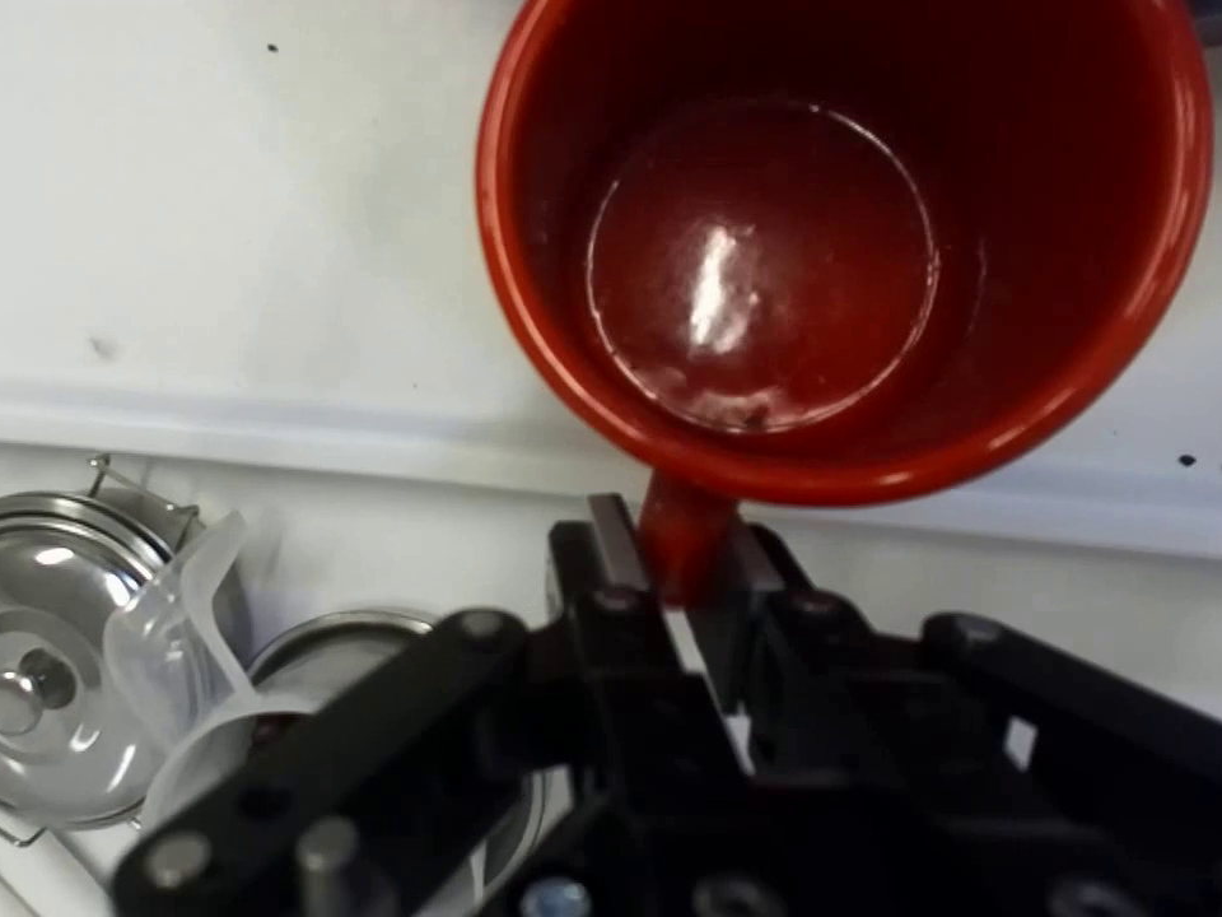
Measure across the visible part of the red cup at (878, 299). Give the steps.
Physical span ≈ 8.4 cm
Edges: (499, 299), (1170, 299)
Span in the image = 1170 − 499 = 671 px
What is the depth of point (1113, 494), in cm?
25.1
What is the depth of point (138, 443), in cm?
27.1
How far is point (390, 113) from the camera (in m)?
0.266
